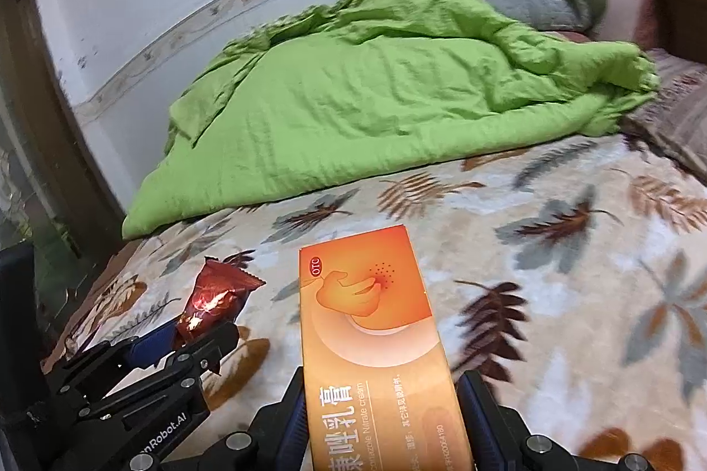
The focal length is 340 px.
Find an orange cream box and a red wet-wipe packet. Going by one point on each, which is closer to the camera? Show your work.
Orange cream box: at (381, 402), depth ≈ 9.7 cm
Red wet-wipe packet: at (223, 288), depth ≈ 19.1 cm
Depths: 9.7 < 19.1
Closer to the camera: orange cream box
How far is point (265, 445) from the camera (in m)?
0.08
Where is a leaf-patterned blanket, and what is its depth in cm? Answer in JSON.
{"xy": [620, 303], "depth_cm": 23.5}
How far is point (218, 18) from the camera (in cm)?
70.2
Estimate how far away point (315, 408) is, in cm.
9.7
